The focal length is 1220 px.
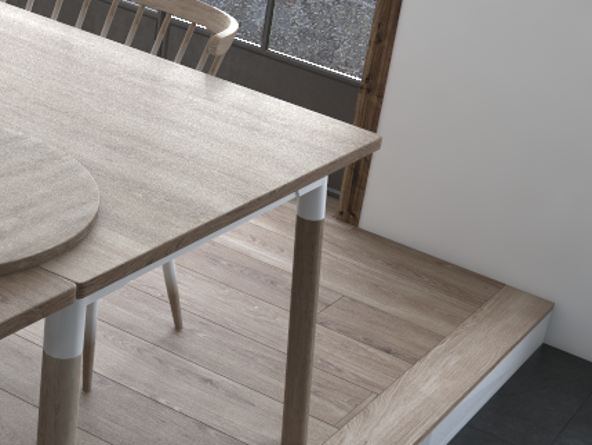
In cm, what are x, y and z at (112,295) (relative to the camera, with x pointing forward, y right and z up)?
(326, -48, -19)

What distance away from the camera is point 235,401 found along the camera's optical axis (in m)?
2.87

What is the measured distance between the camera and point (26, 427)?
2660 mm

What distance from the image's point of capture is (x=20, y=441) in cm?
261

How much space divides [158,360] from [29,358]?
0.99 ft

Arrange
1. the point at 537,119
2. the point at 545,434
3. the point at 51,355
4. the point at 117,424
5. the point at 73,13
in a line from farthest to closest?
the point at 73,13 → the point at 537,119 → the point at 545,434 → the point at 117,424 → the point at 51,355

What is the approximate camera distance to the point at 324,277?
354 cm

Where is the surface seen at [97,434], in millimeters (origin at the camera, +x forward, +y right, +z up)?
(2674, -431, -462)

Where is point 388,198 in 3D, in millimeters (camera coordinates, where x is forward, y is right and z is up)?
(3820, 290, 75)

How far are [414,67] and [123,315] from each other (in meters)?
1.17

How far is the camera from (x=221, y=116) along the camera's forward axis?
7.93ft

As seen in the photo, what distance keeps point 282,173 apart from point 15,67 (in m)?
0.65

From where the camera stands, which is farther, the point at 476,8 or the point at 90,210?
the point at 476,8

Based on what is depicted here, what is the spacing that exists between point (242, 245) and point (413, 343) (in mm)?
669

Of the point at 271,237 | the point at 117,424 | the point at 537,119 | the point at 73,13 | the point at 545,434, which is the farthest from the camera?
the point at 73,13

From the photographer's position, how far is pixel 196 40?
421 centimetres

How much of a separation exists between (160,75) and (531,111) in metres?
1.32

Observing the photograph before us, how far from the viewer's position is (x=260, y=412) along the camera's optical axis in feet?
9.34

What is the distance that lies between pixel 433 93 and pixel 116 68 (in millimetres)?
1316

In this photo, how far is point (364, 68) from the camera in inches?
147

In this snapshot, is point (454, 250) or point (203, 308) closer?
point (203, 308)

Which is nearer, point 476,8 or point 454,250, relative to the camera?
point 476,8

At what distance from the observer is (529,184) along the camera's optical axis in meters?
3.56
